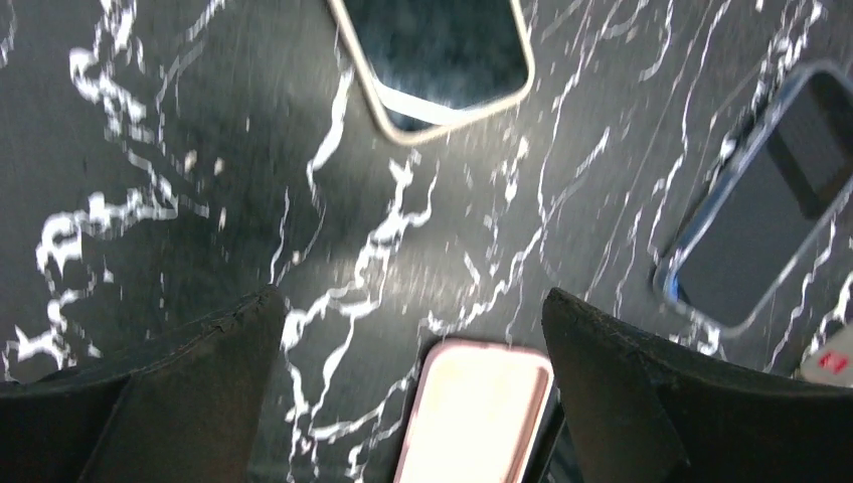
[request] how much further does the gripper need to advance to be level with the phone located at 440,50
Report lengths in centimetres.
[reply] Around 10.4 centimetres.
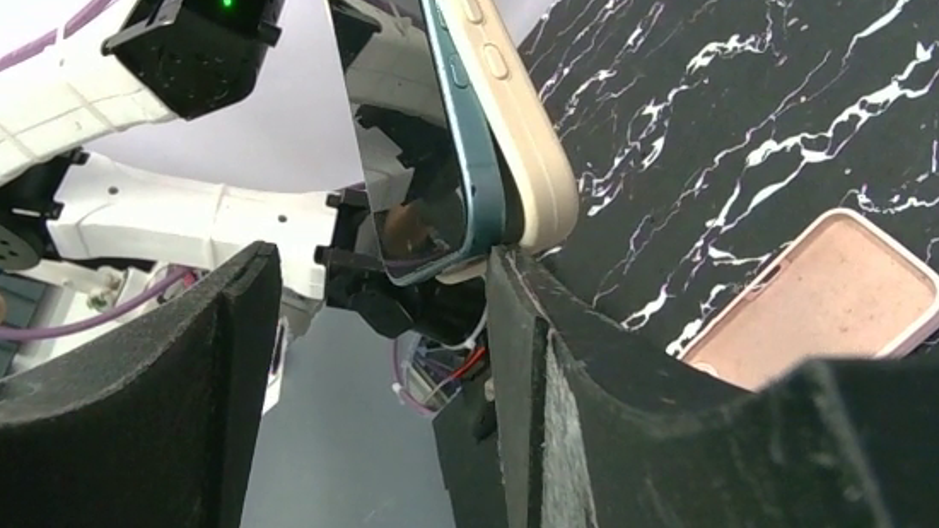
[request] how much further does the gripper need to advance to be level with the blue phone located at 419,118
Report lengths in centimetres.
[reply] Around 2.8 centimetres.
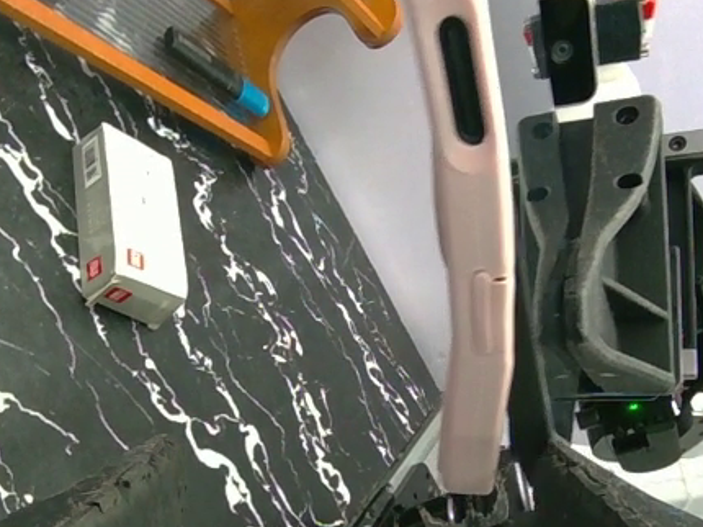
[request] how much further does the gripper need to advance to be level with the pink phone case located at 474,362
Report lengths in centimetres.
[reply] Around 0.8 centimetres.
